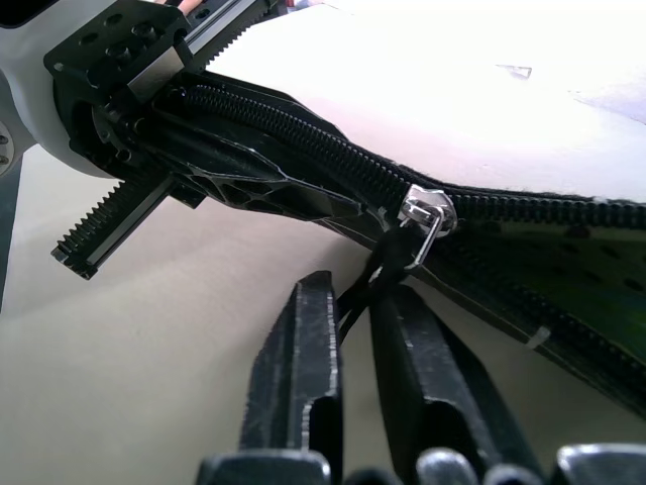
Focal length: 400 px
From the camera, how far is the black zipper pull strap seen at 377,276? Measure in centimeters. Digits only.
8.5

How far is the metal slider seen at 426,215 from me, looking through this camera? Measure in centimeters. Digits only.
8.0

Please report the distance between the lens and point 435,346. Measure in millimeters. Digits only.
68

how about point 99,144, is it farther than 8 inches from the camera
no

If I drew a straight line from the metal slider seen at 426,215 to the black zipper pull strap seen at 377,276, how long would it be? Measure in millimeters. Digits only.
16

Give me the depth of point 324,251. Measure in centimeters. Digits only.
21.1

